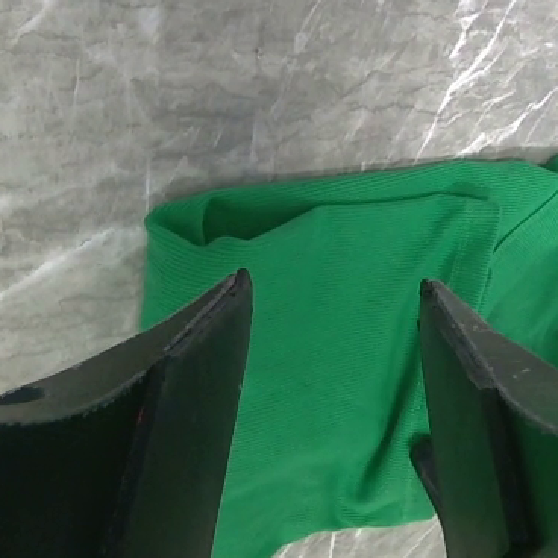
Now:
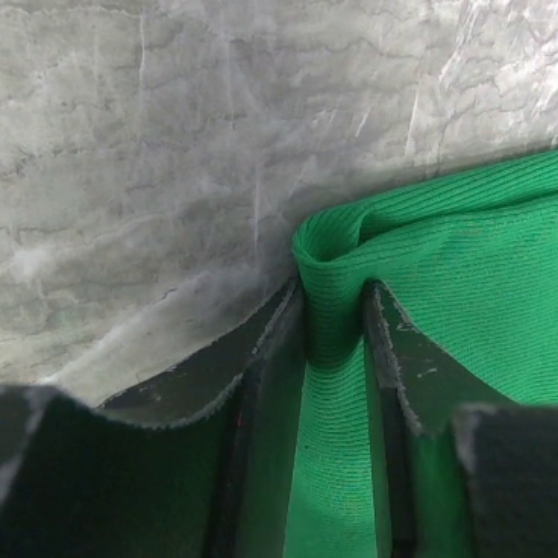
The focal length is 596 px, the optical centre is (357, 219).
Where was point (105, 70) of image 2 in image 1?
[53, 90]
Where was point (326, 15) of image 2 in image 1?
[191, 69]
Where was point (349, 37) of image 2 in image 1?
[206, 82]
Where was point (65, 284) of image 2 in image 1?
[17, 225]
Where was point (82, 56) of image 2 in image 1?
[41, 81]
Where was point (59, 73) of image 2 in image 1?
[27, 89]
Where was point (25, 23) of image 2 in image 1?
[10, 60]
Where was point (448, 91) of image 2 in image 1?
[277, 122]
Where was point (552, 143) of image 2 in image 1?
[362, 165]
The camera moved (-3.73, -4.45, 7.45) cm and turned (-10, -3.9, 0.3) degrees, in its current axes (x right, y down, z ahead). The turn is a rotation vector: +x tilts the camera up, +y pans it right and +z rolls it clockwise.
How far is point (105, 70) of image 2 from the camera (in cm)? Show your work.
In image 1: (53, 90)
Lens distortion: small
Corrected for the turn = (53, 90) rotated by (10, 3.9, -0.3) degrees = (87, -17)
Shift in y = -17 - 70 = -87 px
Pixels from centre = -17 - 219 = -236 px
Depth = (focal length × move down - pixels from centre × move ahead) / shift = (596 × (-4.45) - (-236) × 7.45) / (-87) = (-2652.2 - (-1758.2)) / (-87) = -894 / (-87) = 10.3 cm
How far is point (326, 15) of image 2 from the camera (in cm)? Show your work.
In image 1: (191, 69)
Lens distortion: small
Corrected for the turn = (191, 69) rotated by (10, 3.9, -0.3) degrees = (224, -43)
Shift in x = 224 - 326 = -102 px
Pixels from centre = 224 - 357 = -133 px
Depth = (focal length × move right - pixels from centre × move ahead) / shift = (596 × (-3.73) - (-133) × 7.45) / (-102) = (-2223.08 - (-990.85)) / (-102) = -1232.23 / (-102) = 12.1 cm
